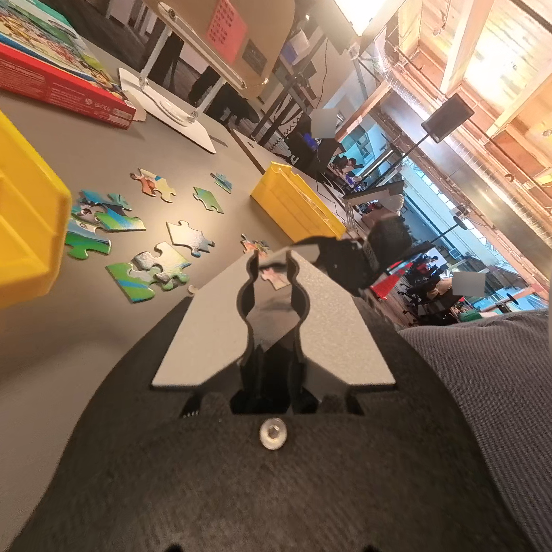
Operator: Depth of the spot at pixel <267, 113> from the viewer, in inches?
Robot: Looks like 40.9 in.
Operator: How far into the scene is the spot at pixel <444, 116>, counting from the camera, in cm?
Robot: 209.4 cm from the camera.
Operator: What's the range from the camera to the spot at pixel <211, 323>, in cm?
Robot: I'd estimate 8.3 cm.
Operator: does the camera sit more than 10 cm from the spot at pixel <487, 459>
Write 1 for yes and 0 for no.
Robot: 1
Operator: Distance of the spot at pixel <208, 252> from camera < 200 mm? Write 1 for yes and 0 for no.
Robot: 0
